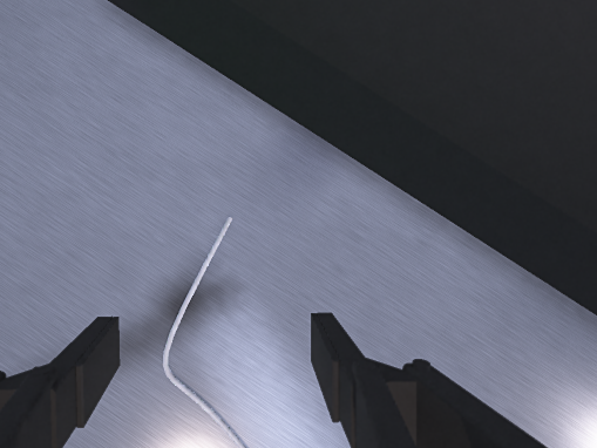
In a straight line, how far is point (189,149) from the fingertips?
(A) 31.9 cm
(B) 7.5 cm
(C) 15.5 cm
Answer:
A
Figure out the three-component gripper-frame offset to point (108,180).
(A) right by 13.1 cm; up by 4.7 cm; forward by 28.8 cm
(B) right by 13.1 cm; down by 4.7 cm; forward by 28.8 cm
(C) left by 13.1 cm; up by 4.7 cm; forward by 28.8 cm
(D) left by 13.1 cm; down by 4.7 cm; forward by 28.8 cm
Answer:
C
